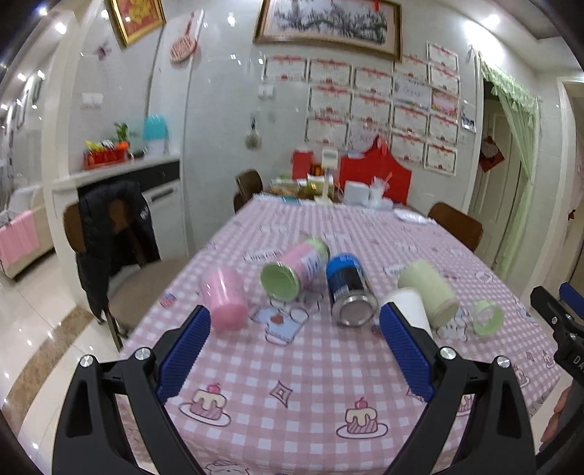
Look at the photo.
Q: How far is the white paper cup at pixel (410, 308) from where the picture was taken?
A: 25.4 centimeters.
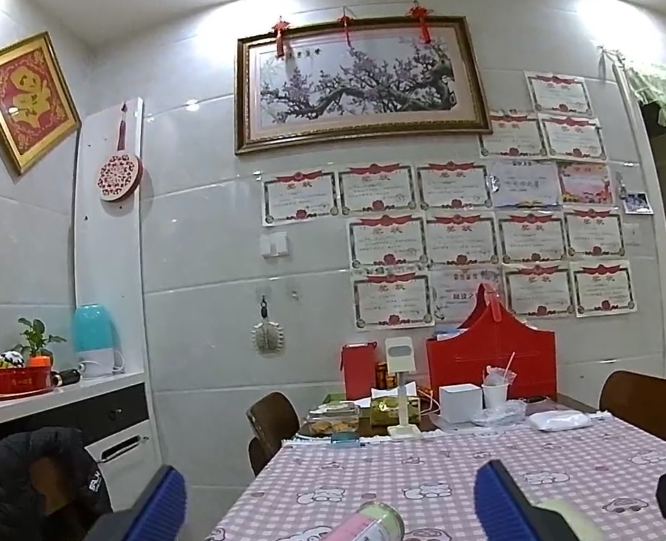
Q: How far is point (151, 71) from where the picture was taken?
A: 174.8 centimeters.
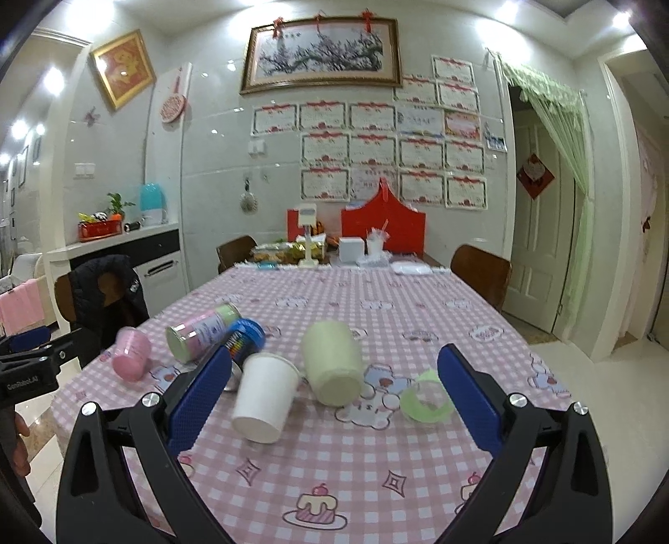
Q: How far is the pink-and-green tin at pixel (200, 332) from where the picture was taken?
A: 36.6 centimeters.
